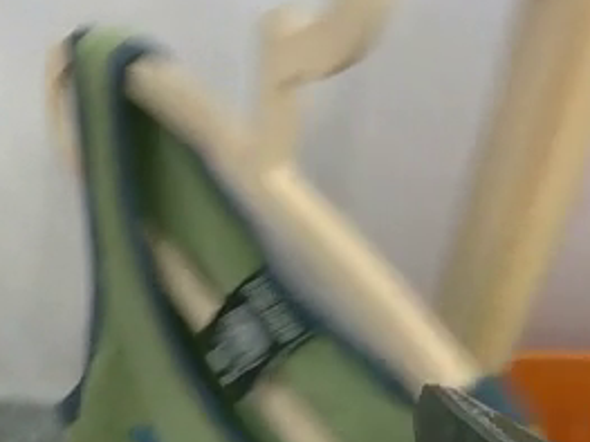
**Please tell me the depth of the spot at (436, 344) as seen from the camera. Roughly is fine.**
25 centimetres

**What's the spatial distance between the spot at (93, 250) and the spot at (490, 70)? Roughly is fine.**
29 centimetres

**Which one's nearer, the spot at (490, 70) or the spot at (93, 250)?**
the spot at (93, 250)

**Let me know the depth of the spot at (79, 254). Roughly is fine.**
69 centimetres

